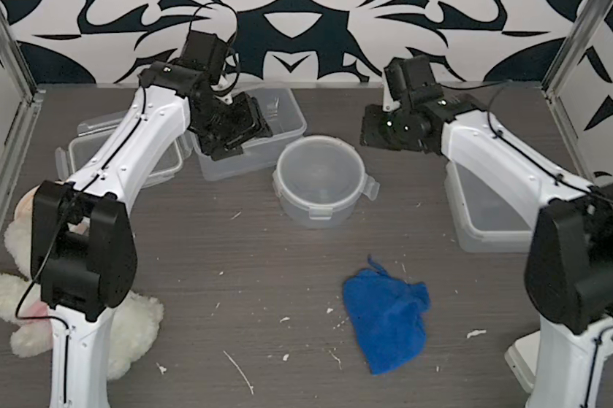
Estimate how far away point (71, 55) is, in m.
1.212
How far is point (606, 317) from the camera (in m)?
0.567
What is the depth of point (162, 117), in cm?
64.0
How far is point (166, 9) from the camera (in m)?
1.118
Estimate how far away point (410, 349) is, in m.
0.838
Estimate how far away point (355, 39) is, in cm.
118.6
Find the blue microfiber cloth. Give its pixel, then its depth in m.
(389, 311), 0.859 m
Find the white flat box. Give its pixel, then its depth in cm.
(524, 360), 80.9 cm
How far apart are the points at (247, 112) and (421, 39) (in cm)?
52.7
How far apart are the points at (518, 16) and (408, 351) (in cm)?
71.5
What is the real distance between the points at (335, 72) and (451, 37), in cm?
25.8
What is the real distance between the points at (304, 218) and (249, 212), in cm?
11.9
